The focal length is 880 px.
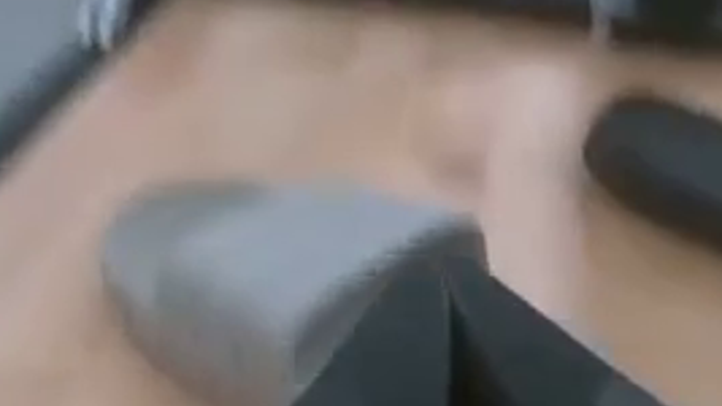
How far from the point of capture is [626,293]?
0.376 metres

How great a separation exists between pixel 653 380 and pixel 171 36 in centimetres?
36.9

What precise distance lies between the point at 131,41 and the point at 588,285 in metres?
0.329

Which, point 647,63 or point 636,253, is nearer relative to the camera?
point 636,253

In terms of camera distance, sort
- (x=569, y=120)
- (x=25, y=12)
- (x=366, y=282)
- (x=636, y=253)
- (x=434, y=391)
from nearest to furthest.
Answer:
(x=434, y=391) < (x=366, y=282) < (x=636, y=253) < (x=569, y=120) < (x=25, y=12)

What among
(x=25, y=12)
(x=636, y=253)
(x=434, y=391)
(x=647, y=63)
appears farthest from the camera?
(x=25, y=12)

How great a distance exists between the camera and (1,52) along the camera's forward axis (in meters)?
2.349

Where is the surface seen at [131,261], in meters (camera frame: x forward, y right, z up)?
(0.334, -0.088, -0.022)

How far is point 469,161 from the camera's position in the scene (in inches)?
17.88

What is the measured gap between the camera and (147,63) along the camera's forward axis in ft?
1.731

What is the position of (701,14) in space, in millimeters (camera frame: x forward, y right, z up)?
(572, 224, 124)

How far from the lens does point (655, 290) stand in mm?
378

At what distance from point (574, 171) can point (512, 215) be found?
5.6 centimetres

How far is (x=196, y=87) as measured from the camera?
1.665 ft

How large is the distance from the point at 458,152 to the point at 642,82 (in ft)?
0.493

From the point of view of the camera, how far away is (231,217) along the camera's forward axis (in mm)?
320

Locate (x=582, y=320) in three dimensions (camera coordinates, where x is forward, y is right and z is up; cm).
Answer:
(36.0, 9.0, -4.8)

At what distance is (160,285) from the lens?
12.21 inches

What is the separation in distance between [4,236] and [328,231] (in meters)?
0.169

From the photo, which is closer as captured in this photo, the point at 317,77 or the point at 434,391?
the point at 434,391

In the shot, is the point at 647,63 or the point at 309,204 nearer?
the point at 309,204

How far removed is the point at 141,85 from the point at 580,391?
46.5 cm

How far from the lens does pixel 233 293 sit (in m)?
0.279
